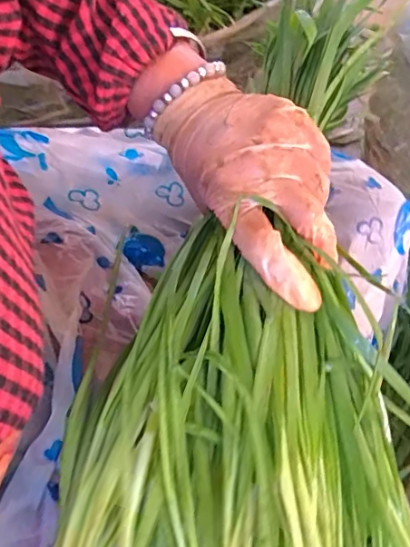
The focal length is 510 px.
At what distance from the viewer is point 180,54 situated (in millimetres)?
341

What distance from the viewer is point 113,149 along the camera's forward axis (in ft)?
1.471

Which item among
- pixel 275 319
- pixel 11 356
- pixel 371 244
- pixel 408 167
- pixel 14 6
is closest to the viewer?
pixel 11 356

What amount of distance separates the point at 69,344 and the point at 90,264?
0.287ft

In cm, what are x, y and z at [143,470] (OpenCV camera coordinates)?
(-2.6, 8.8, 24.0)

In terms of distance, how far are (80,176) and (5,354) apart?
0.848ft

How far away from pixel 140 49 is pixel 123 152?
13.6cm

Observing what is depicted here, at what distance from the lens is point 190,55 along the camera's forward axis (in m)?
0.341

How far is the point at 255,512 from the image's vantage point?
0.242 meters

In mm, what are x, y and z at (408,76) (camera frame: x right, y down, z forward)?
(218, -211, 517)

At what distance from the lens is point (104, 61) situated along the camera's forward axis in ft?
1.046

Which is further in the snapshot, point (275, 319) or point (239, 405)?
point (275, 319)

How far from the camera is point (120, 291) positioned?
40.0cm

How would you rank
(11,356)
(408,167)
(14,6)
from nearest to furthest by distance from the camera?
(11,356) < (14,6) < (408,167)

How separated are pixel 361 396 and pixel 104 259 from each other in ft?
0.724

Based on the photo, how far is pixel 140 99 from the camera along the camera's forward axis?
1.135ft

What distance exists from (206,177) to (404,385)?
0.558ft

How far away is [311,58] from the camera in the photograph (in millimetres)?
345

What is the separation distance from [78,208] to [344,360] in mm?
264

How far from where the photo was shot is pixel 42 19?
1.071ft

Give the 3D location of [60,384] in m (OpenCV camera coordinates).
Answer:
(-0.080, 0.062, 0.307)

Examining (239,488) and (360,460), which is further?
(360,460)
